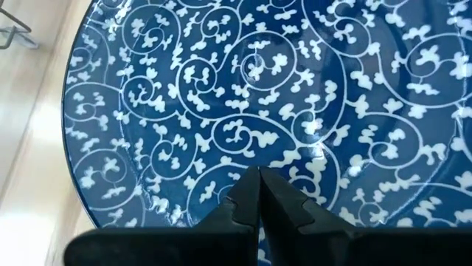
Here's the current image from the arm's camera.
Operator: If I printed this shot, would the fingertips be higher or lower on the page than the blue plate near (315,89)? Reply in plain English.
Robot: In the shot, the fingertips appear lower than the blue plate near (315,89).
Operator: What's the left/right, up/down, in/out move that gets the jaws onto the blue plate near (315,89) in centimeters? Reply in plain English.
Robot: Relative to the gripper's fingertips, the blue plate near (315,89) is positioned 2.6 centimetres to the right, 3.7 centimetres up and 1.7 centimetres forward.
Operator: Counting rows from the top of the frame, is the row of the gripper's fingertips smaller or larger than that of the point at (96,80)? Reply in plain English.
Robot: The row number is larger for the gripper's fingertips.
